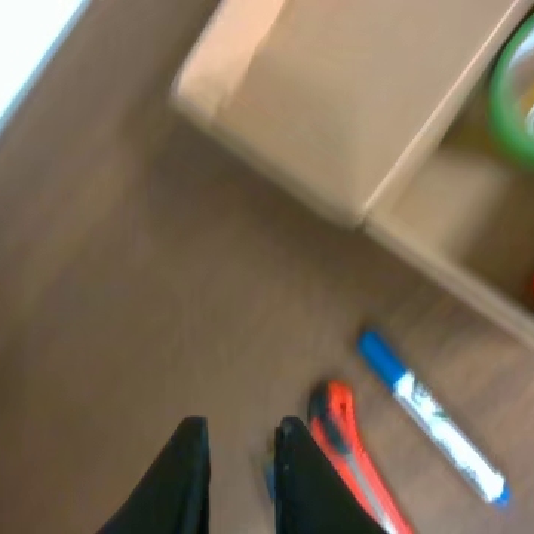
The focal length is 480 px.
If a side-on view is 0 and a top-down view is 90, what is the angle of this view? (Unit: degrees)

73°.

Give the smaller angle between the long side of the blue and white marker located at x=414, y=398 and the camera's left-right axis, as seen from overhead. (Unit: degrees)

48°.

